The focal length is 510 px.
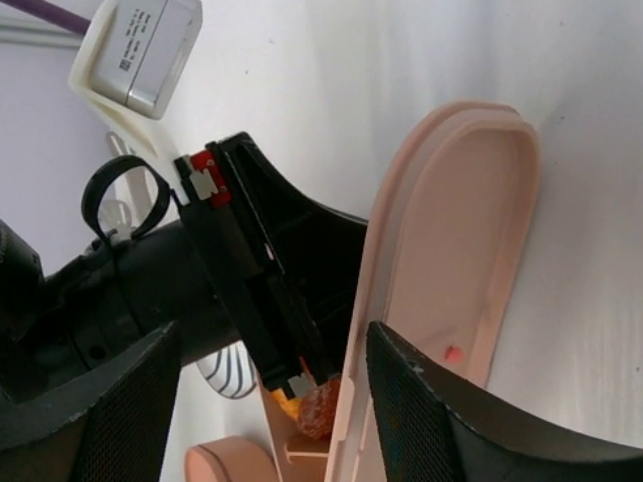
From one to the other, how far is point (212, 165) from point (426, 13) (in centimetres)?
14.2

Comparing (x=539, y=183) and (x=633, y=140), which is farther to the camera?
(x=539, y=183)

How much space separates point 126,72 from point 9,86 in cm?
74.3

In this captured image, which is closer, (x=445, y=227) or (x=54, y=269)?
(x=445, y=227)

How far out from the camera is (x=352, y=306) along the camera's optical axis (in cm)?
20.0

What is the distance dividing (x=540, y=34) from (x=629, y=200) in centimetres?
7.3

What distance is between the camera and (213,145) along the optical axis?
0.176 meters

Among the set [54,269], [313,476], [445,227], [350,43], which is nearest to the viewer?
[445,227]

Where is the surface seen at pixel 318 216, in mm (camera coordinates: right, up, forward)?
(-1, 9, 192)

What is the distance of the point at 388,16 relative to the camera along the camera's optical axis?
0.271 meters

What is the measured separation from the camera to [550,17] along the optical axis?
0.201 metres

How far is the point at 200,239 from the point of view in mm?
175

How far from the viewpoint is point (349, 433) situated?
0.531 ft

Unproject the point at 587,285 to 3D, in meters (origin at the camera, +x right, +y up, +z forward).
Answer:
(0.098, -0.017, 0.196)

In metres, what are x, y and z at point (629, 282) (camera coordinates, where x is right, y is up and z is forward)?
(0.107, -0.015, 0.184)

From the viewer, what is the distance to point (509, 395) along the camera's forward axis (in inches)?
8.90

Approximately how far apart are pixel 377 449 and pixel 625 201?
0.396 ft

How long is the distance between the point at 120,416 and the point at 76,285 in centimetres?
11.2

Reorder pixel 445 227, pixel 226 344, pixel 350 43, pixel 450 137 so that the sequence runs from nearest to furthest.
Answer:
pixel 450 137 < pixel 445 227 < pixel 226 344 < pixel 350 43

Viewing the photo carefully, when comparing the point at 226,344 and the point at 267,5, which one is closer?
the point at 226,344

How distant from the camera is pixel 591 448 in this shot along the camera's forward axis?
66 mm

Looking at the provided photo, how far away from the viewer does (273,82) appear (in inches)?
14.57

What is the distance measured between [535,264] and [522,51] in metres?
0.085
